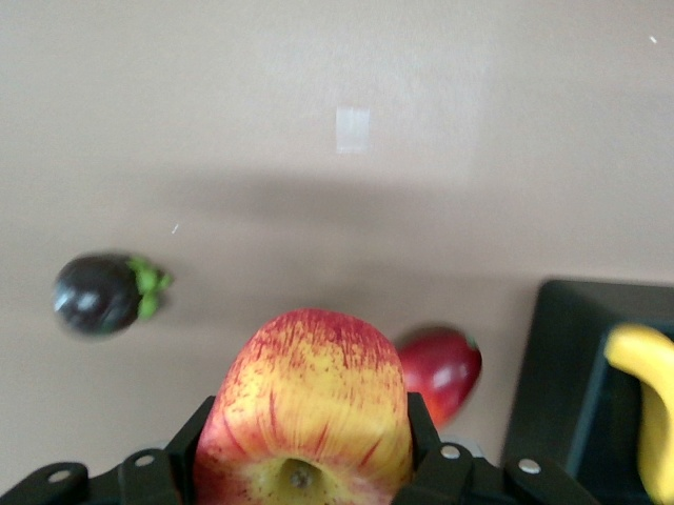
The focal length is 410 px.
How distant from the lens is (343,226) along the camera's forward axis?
1.039 feet

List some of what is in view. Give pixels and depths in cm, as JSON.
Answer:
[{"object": "dark mangosteen", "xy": [100, 294], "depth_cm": 28.1}, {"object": "tray", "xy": [553, 369], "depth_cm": 29.3}, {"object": "apple", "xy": [310, 369], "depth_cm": 11.5}, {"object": "banana", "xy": [648, 416], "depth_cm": 35.2}]

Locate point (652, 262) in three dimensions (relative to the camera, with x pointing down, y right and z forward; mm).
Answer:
(4, 253, 328)

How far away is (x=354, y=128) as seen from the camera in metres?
0.297

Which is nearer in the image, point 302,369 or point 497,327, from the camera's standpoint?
point 302,369

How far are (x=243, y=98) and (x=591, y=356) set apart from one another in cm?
28.6

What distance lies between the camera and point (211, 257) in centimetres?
32.3

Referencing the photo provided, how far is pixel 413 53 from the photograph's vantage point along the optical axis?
0.282 meters

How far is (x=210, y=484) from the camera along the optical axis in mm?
113

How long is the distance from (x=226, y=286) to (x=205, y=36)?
7.22 inches

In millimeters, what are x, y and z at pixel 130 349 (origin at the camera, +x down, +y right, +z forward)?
(79, -180, 347)

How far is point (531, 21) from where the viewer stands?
277 millimetres

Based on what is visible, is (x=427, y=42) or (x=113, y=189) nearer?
(x=427, y=42)

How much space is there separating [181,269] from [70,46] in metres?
0.173

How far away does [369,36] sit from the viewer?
279 mm

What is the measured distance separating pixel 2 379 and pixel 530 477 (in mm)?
430

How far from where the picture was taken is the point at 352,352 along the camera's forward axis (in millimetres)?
125
